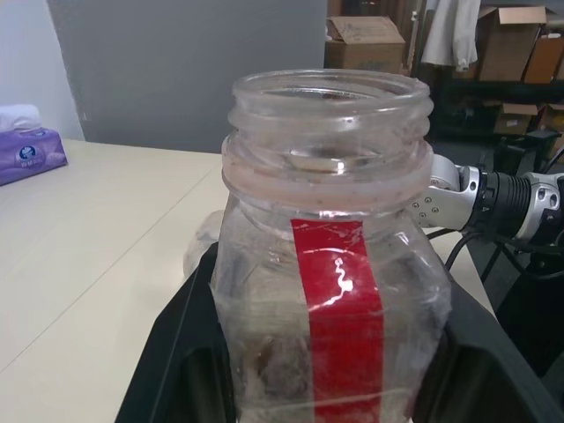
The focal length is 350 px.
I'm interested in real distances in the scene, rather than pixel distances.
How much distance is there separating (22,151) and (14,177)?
0.046 m

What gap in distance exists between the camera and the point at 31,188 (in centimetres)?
56.4

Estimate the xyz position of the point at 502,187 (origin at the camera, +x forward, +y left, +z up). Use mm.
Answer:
(285, -182, 20)

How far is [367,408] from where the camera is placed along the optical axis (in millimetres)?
64

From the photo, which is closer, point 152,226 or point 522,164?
point 522,164

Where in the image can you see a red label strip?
(344, 308)

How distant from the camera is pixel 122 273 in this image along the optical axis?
0.379m

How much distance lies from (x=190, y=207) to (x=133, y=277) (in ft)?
0.517

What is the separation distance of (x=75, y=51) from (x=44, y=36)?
0.059 m

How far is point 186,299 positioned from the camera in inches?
2.68

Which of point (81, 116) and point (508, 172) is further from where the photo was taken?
point (81, 116)

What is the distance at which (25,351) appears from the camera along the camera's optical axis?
28.9cm

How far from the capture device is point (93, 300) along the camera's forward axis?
13.42 inches

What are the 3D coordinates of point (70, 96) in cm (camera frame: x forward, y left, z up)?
(81.3, 49.4, 27.0)

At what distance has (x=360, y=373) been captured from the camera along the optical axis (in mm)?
62

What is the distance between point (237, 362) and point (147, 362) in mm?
16

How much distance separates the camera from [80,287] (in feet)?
1.171

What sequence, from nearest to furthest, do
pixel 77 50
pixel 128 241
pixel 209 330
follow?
pixel 209 330 < pixel 128 241 < pixel 77 50
